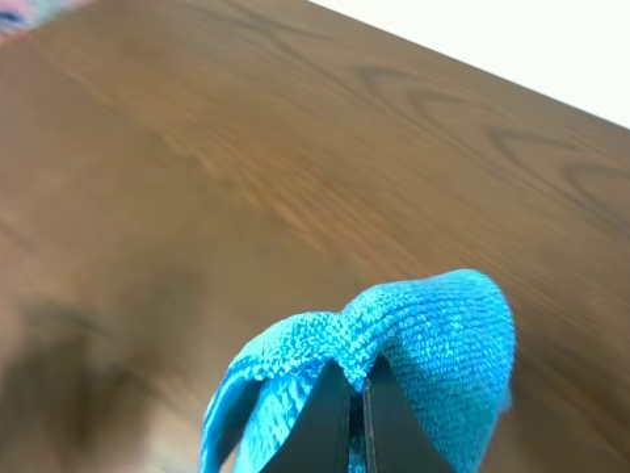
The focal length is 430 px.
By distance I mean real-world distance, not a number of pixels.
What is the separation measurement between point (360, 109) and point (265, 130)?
0.12 metres

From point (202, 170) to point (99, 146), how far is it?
14.7 cm

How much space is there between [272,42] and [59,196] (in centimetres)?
35.8

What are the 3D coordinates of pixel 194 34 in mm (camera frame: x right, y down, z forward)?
(-184, -311, 670)

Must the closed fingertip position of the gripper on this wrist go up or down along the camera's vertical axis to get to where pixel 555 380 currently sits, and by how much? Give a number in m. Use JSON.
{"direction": "down", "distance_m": 0.082}

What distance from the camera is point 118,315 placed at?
409 mm

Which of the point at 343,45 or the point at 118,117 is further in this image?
the point at 343,45

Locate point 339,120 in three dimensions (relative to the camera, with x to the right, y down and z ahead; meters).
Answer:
(0.031, -0.144, 0.528)

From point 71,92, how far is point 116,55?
0.301 ft

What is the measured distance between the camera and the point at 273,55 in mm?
619

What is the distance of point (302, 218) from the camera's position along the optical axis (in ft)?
1.47

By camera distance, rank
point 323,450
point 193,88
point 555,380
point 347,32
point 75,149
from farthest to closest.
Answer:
point 347,32
point 193,88
point 75,149
point 555,380
point 323,450

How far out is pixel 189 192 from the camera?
0.49 meters

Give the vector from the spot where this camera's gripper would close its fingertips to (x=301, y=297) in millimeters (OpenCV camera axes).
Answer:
(-20, 22, 302)

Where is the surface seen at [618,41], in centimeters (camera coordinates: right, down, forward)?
(33.0, -21.2, 43.1)

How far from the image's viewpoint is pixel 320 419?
70mm

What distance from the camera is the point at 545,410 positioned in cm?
31.6

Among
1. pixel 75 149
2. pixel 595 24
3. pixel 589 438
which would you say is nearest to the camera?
pixel 589 438

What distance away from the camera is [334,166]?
48.4 centimetres

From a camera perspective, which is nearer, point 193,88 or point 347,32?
point 193,88

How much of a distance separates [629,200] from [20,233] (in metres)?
0.64

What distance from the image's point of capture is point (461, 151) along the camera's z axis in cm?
47.6

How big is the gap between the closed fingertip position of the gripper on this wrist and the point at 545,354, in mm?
313

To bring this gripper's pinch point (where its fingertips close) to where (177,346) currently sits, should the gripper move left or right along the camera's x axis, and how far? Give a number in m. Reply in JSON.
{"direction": "left", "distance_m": 0.127}

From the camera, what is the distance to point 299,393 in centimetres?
9.1

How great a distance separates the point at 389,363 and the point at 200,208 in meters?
0.41

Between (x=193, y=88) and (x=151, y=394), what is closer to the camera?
(x=151, y=394)
